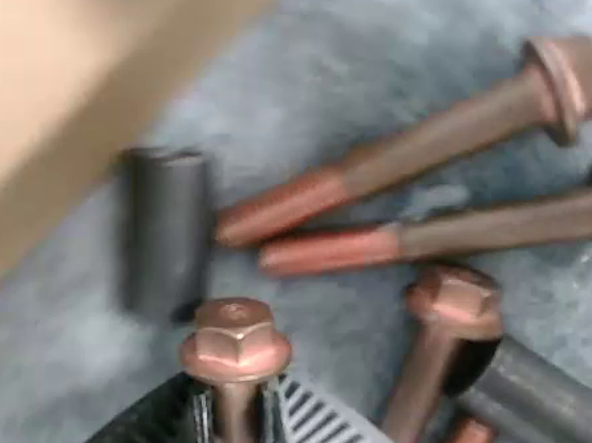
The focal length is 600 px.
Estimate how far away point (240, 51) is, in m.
0.116
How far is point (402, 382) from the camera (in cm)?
12.6
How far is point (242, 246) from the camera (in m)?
0.124
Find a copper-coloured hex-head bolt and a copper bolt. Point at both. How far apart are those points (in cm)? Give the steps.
Copper-coloured hex-head bolt: pixel (559, 90), depth ≈ 9.9 cm
Copper bolt: pixel (453, 300), depth ≈ 11.2 cm
Difference across the image ≈ 3.7 cm
Depth difference = 11.2 - 9.9 = 1.3 cm
Distance = √(difference across the image² + depth difference²) = √(3.7² + 1.3²) = 3.9 cm
